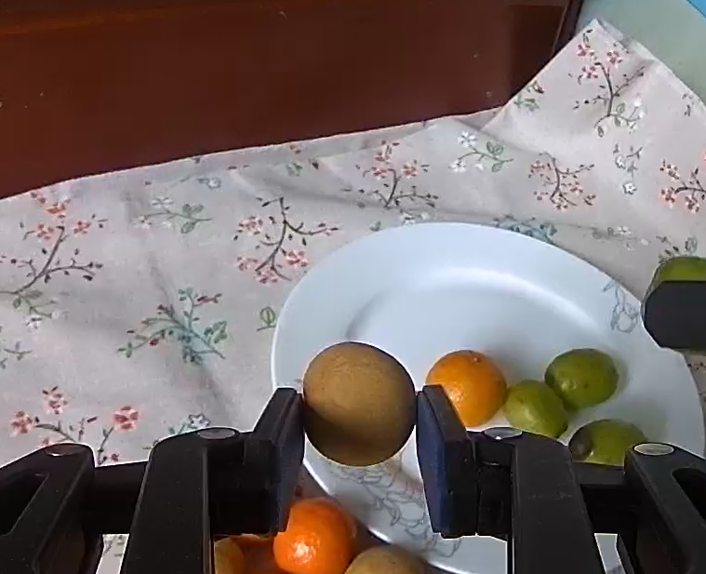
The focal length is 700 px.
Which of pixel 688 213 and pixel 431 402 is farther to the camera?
pixel 688 213

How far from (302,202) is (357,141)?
0.077 m

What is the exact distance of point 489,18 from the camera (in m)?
0.412

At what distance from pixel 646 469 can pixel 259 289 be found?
0.265 metres

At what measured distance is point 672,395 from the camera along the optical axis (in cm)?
31.3

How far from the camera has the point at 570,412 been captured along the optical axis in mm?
302

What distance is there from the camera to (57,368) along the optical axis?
0.938 ft

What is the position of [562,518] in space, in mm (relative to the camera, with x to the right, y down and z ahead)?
(26, 29, 81)

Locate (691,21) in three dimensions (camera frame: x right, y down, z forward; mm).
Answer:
(215, -165, 379)

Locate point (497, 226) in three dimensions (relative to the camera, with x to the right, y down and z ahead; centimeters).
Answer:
(8.3, -3.4, 39.2)

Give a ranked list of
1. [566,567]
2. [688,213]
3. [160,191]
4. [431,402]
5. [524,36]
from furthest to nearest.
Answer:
[524,36] → [688,213] → [160,191] → [431,402] → [566,567]

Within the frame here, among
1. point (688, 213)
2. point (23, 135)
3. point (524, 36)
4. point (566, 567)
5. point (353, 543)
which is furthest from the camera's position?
point (524, 36)

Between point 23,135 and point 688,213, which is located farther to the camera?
point 688,213

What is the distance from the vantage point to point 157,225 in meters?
0.349

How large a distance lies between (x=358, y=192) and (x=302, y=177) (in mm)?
34

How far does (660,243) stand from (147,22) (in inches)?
12.93

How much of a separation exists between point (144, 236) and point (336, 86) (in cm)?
14.5

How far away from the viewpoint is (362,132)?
0.431 metres

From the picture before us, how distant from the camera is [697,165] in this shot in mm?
385

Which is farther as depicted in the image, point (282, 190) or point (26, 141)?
point (282, 190)

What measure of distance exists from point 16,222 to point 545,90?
1.118 feet

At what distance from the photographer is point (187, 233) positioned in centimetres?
35.0

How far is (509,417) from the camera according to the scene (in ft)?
0.950
